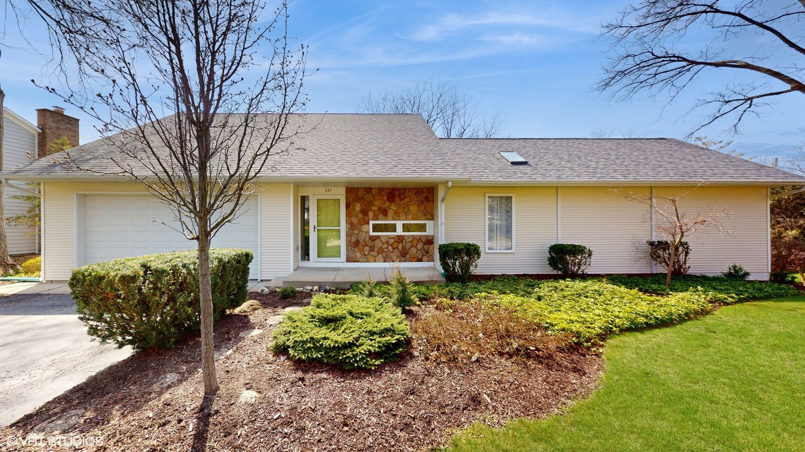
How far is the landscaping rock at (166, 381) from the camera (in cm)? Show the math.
Opposite edges: (154, 387), (180, 374)
Physical span ≈ 27.2 cm
Span in the image = √((180 − 154)² + (387 − 374)²) = 29 px
Focal length ≈ 310 px
Depth = focal length × physical span / span in the image = 310 × 27.2 / 29 = 290.8 cm
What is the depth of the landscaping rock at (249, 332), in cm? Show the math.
Opposite edges: (239, 335), (263, 330)
Physical span ≈ 31.7 cm
Span in the image = √((263 − 239)² + (335 − 330)²) = 25 px
Depth = focal length × physical span / span in the image = 310 × 31.7 / 25 = 393.1 cm
